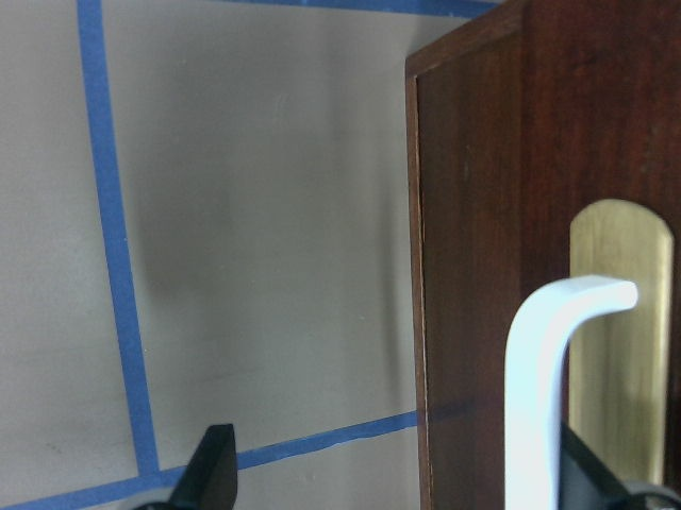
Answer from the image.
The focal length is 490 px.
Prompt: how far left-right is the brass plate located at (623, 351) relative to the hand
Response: right 6.6 cm

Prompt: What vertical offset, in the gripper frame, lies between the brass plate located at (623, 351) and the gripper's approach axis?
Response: up 3.3 cm

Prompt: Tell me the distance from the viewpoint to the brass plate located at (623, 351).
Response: roughly 13.8 cm

